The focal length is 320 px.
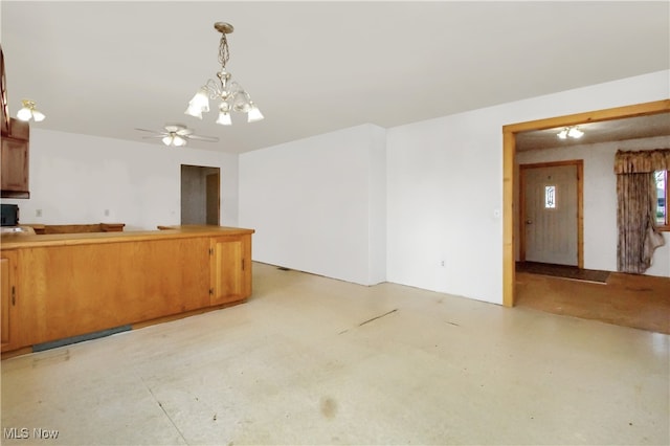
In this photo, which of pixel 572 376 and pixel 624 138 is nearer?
pixel 572 376

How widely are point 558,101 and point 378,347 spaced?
320cm

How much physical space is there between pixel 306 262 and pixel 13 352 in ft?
12.6

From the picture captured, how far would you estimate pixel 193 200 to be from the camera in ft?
29.7

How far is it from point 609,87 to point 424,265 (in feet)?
9.18

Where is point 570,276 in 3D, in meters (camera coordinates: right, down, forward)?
(3.93, 0.90, 5.41)

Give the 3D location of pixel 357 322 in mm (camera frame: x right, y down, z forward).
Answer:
(226, 1002, 3246)

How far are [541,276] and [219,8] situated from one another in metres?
5.86

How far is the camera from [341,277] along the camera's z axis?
5.15 metres

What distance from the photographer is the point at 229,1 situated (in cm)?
194

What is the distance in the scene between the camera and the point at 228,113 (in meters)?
2.54

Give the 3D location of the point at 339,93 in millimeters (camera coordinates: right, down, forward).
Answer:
(51, -1392, 3488)

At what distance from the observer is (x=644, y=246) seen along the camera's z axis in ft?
17.9

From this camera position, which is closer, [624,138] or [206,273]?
[206,273]

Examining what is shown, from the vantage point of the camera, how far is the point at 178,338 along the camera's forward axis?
284 centimetres

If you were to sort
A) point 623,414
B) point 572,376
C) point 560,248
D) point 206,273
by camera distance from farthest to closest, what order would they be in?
point 560,248
point 206,273
point 572,376
point 623,414

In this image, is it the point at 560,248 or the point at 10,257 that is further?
the point at 560,248

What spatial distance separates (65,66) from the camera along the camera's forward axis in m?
2.85

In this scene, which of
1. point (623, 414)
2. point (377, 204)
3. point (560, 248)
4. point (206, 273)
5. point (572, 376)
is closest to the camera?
point (623, 414)

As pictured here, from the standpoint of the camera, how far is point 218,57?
2631 millimetres

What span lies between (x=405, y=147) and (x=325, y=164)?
4.45 feet

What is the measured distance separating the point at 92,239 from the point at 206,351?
4.62ft

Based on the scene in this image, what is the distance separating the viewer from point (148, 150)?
6215 mm
